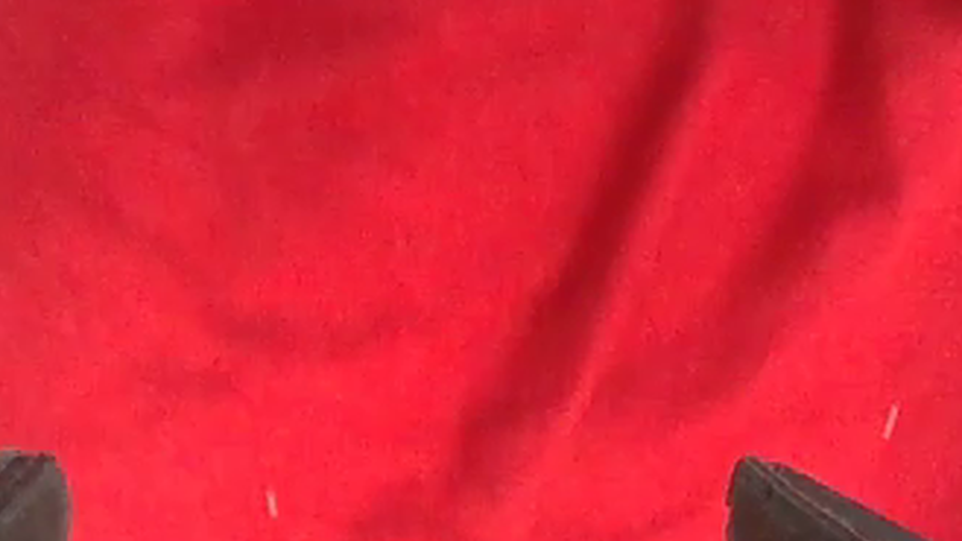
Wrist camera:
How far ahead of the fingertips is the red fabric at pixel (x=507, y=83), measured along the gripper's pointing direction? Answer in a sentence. Measured along the approach axis, the fingertips are short of the red fabric by 15.1 centimetres.
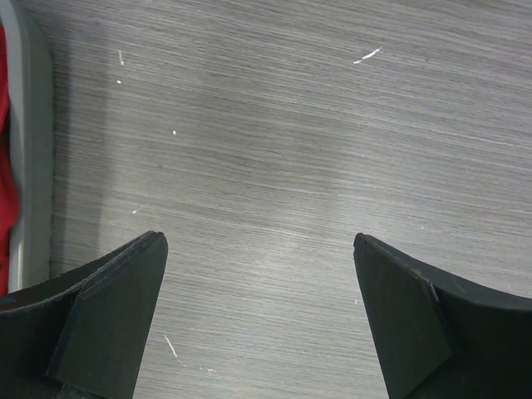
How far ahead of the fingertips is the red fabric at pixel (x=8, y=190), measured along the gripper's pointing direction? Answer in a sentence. Measured along the approach axis, the fingertips are short of the red fabric by 4.7 centimetres.
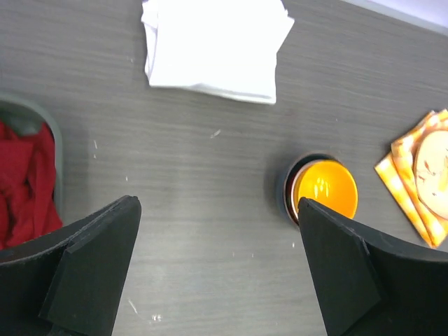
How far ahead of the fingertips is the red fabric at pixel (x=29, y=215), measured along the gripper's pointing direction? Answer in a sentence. Measured along the approach axis, the fingertips are short of the red fabric by 7.4 centimetres.
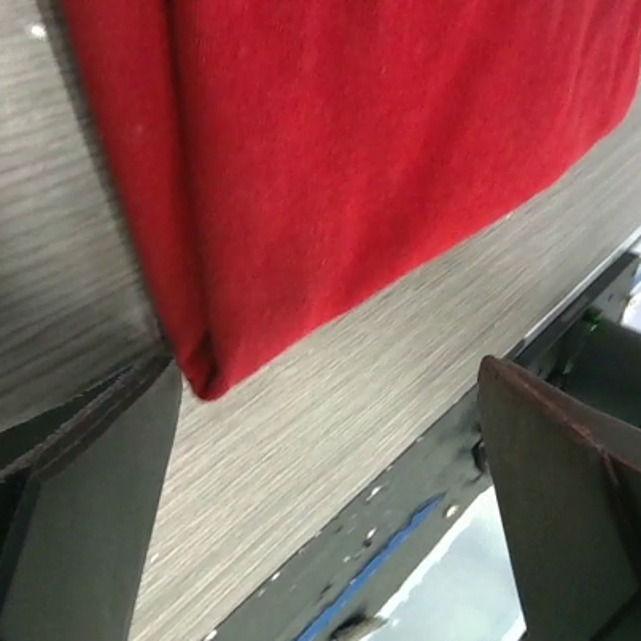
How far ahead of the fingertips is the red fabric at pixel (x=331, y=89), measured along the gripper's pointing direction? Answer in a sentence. Measured along the approach axis, the fingertips are short of the red fabric by 4.3 centimetres.
